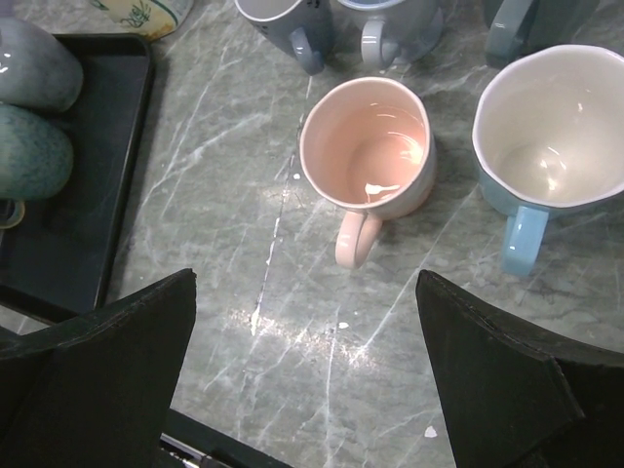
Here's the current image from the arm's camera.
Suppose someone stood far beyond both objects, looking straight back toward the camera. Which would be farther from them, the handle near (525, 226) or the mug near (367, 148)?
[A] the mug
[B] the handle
B
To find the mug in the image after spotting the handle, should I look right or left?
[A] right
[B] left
B
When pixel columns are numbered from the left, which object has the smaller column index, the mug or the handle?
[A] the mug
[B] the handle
A
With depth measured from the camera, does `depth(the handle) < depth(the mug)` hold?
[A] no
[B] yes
B
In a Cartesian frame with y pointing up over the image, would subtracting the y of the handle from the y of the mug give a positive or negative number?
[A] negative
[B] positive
B
